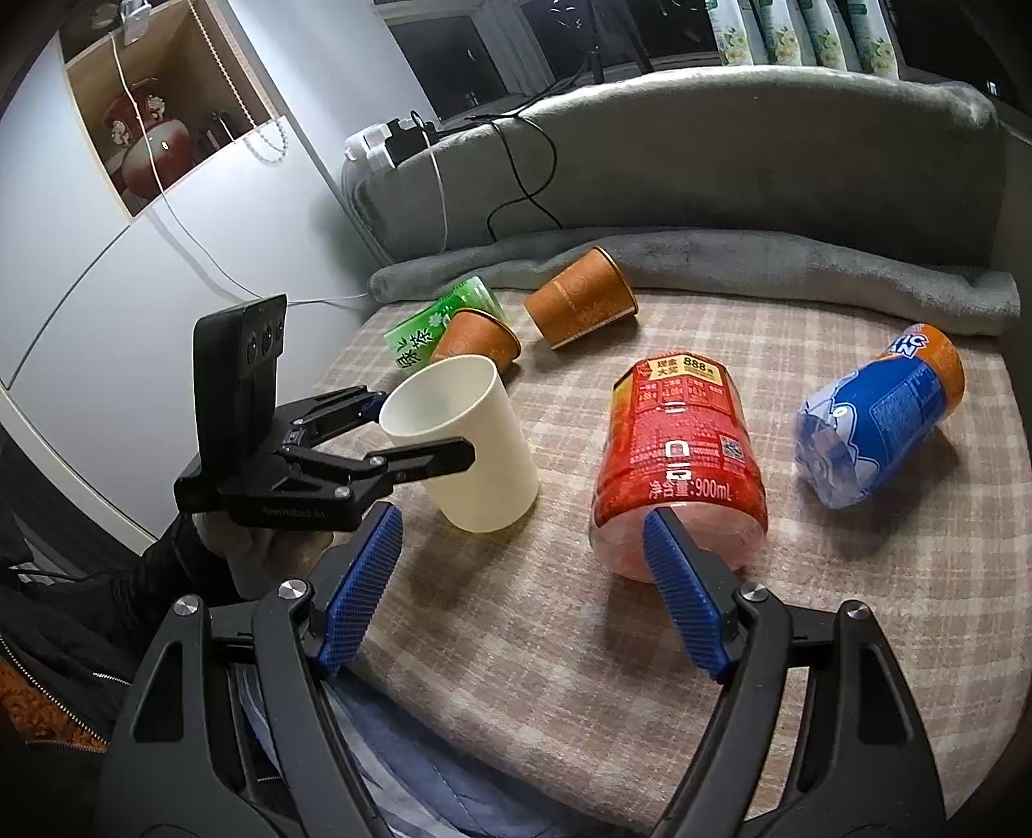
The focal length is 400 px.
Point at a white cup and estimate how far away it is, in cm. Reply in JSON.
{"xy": [456, 397], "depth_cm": 25.5}
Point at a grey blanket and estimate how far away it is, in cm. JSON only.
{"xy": [775, 266], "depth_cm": 27.6}
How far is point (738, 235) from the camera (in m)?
0.296
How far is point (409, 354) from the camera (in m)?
0.390
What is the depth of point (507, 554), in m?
0.245
